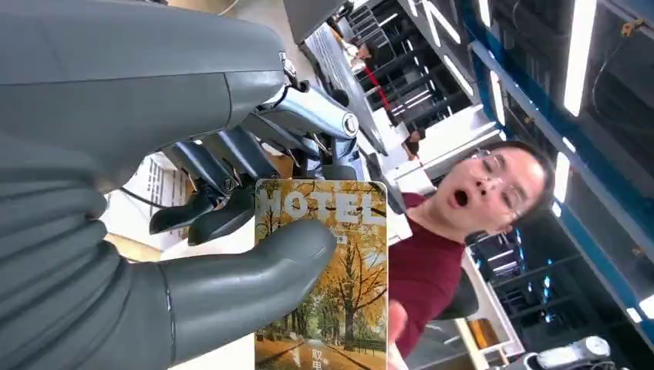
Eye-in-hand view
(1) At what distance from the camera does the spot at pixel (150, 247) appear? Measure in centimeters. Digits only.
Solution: 37.6
